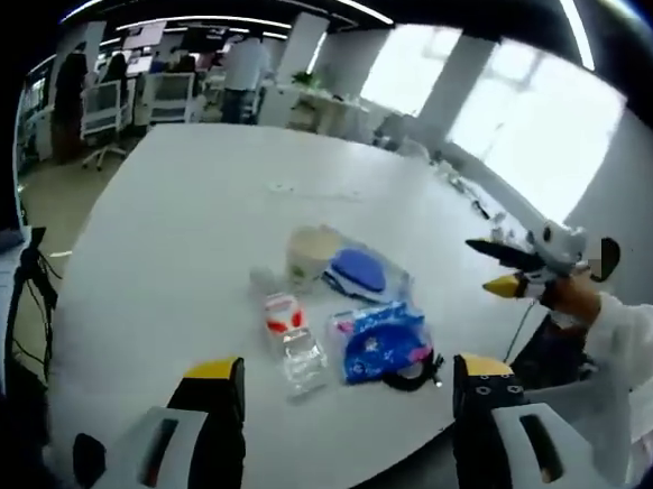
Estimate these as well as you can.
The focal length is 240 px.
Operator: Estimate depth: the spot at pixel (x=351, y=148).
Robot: It's roughly 1070 millimeters from the lens.
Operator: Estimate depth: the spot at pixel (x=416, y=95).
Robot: It's roughly 2791 millimeters from the lens.
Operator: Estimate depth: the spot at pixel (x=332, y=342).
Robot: It's roughly 318 millimeters from the lens.
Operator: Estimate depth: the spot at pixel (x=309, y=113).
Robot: It's roughly 3895 millimeters from the lens.
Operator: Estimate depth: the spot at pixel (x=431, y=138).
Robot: It's roughly 2298 millimeters from the lens.
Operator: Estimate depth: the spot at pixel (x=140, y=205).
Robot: It's roughly 391 millimeters from the lens.
